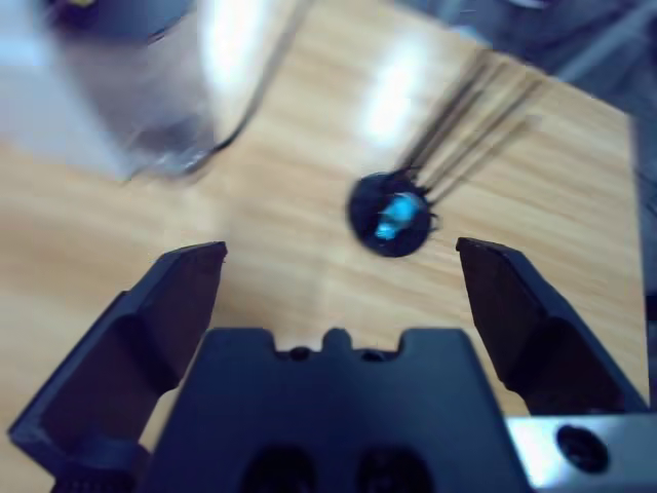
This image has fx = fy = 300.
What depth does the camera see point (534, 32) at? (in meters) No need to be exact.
1.78
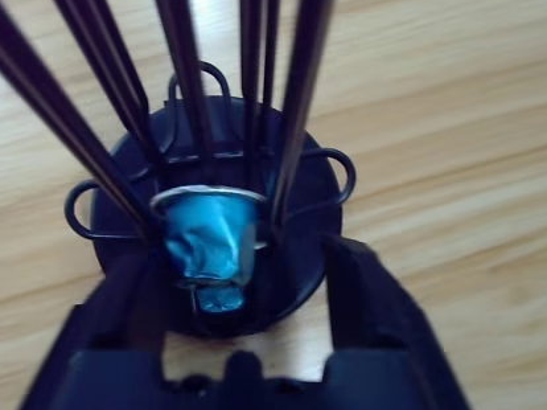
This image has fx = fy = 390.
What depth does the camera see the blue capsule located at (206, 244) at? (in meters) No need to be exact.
0.12
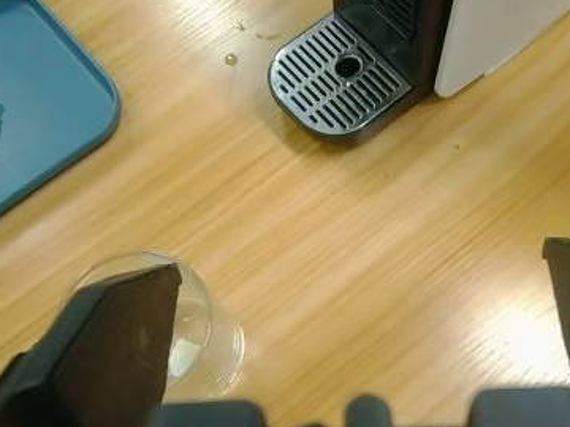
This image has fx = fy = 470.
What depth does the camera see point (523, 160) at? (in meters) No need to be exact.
0.33
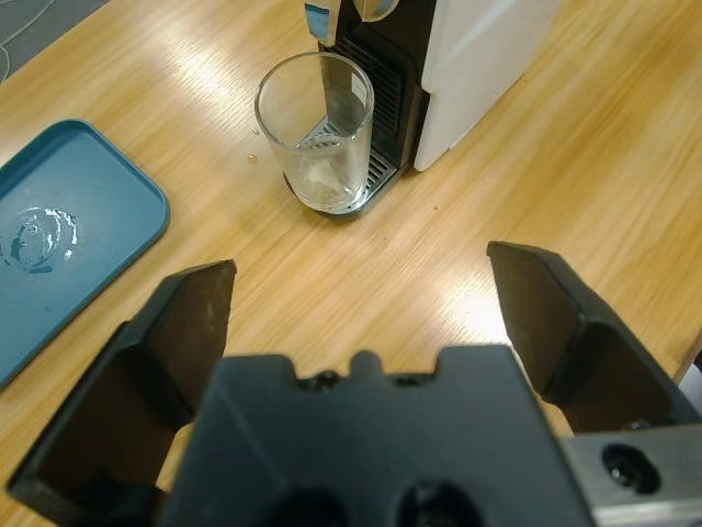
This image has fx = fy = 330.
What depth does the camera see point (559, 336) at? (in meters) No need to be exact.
0.08
